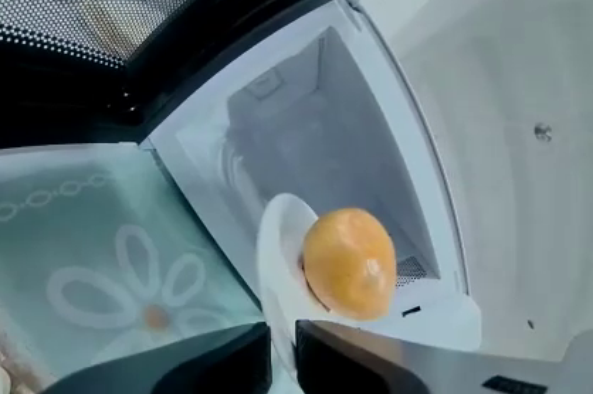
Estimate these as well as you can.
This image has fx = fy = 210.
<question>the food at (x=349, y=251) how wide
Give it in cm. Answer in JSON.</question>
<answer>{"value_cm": 5.8}</answer>
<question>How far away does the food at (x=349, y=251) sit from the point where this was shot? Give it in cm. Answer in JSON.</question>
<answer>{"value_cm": 12.1}</answer>
